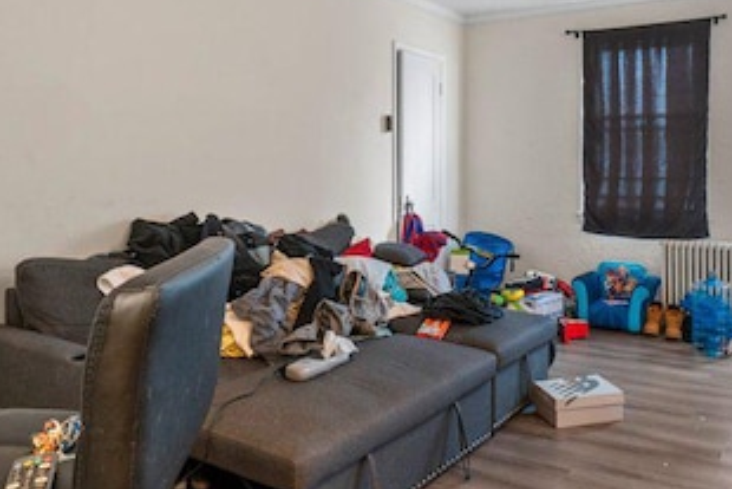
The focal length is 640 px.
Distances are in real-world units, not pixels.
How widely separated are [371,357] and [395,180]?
7.87ft

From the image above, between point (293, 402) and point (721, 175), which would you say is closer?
point (293, 402)

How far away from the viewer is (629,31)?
4631 mm

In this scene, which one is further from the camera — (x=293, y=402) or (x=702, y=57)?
(x=702, y=57)

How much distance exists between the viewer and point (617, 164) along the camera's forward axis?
482 cm

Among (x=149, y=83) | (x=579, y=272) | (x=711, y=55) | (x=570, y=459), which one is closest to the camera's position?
(x=570, y=459)

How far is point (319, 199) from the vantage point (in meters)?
4.27

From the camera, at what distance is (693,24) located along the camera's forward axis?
4.34 m

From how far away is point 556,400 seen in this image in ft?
9.87

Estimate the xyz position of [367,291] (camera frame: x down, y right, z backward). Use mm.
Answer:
(214, 28, -3181)

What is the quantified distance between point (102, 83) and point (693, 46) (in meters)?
3.93

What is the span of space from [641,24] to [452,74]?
1.63 m

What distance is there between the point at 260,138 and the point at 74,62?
1139 mm

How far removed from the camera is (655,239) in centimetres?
475

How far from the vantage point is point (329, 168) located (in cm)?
432

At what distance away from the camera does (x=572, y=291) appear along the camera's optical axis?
4.95 metres

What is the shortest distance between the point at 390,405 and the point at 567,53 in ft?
12.5

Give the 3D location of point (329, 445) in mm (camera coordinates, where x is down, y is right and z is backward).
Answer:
(575, -90, -1982)

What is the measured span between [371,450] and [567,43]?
4.03m

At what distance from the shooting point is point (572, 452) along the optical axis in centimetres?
276

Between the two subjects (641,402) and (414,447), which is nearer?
(414,447)

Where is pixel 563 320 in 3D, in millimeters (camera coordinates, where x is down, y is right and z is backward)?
(546, 1485, -4681)

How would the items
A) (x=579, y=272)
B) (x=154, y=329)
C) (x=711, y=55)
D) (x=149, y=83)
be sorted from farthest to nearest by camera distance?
(x=579, y=272) > (x=711, y=55) > (x=149, y=83) > (x=154, y=329)
